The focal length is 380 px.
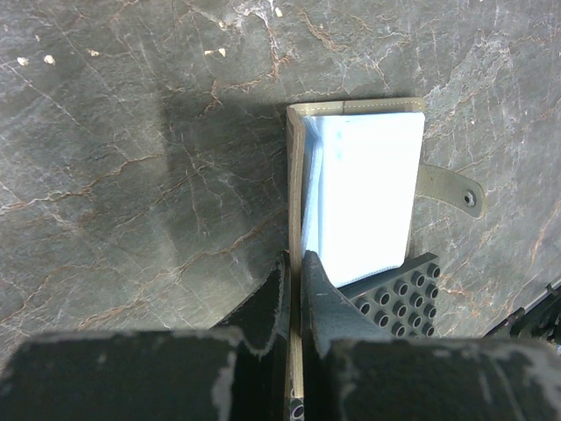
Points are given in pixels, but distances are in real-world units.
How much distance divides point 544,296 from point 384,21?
404 mm

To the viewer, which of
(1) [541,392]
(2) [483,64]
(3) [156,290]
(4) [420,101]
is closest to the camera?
(1) [541,392]

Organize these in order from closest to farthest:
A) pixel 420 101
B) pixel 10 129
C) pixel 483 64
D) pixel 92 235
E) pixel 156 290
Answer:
pixel 10 129
pixel 92 235
pixel 156 290
pixel 420 101
pixel 483 64

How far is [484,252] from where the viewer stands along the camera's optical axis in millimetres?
318

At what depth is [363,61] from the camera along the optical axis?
0.634 ft

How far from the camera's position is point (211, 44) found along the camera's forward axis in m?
0.153

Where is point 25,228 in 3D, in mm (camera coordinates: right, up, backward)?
(-90, -6, -139)

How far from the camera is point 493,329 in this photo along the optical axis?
380 millimetres

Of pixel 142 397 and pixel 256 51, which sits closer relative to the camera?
pixel 142 397

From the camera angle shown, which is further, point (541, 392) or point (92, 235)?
point (92, 235)

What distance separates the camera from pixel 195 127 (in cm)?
15.9

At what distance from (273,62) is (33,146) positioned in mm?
99

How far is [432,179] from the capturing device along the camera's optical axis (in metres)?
0.243

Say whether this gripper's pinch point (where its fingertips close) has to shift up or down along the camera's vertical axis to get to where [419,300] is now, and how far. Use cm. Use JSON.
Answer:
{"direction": "down", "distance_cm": 4.1}

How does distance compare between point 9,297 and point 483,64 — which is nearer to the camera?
point 9,297

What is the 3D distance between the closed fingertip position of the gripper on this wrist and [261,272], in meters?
0.054

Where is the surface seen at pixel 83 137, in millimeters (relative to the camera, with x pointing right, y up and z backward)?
(-70, 26, -139)

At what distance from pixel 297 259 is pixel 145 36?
0.097m

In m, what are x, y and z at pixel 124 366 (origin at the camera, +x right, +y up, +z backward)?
(-0.013, -0.013, -0.032)

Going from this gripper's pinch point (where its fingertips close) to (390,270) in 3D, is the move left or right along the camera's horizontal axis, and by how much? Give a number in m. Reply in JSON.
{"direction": "right", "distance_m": 0.061}

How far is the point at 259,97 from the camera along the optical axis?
170mm

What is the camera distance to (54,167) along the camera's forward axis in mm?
138

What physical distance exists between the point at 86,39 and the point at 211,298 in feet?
0.393

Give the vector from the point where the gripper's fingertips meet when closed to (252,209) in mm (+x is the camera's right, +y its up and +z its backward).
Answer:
(-20, 20, -36)

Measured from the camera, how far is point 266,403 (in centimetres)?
5.5

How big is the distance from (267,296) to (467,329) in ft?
1.042

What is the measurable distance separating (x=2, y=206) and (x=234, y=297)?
0.342ft
